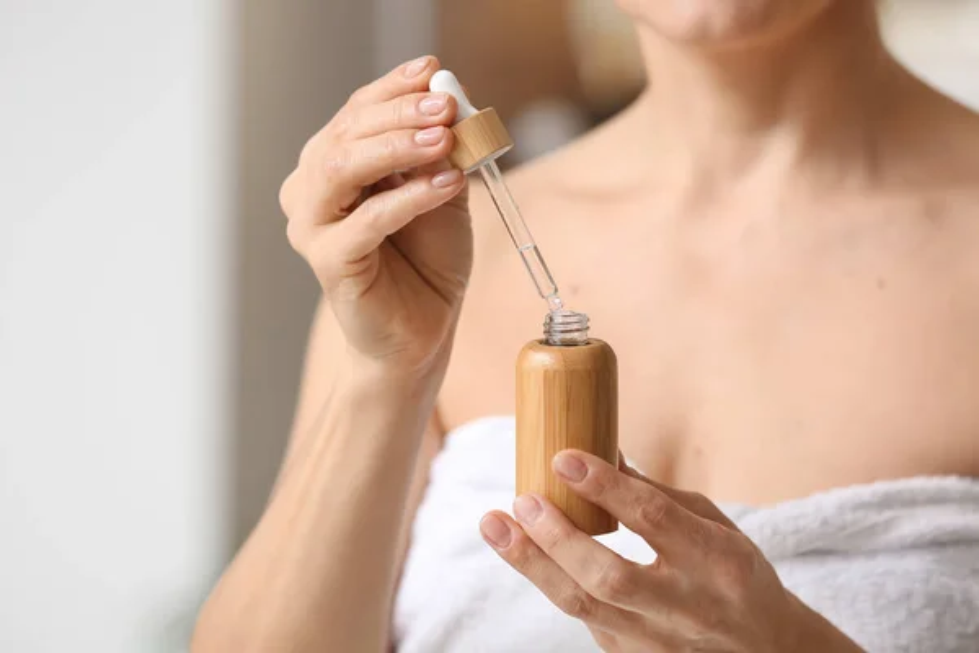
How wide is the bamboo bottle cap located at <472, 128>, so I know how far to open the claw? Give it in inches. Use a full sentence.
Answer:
The bamboo bottle cap located at <472, 128> measures 0.9 in across.
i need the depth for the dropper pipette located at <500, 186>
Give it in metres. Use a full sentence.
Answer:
The estimated depth of the dropper pipette located at <500, 186> from the camera is 0.722 m.
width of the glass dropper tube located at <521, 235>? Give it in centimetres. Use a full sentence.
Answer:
The real width of the glass dropper tube located at <521, 235> is roughly 0.8 cm.
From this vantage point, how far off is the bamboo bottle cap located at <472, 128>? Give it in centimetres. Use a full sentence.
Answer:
Along the camera's viewing axis, the bamboo bottle cap located at <472, 128> is 66.9 cm out.
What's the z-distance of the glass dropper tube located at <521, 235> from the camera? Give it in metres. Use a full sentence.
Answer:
Measured from the camera, the glass dropper tube located at <521, 235> is 0.748 m away.
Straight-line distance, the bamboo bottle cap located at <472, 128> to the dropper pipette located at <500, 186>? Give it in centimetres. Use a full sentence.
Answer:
From the bamboo bottle cap located at <472, 128> to the dropper pipette located at <500, 186> it is 5.7 cm.
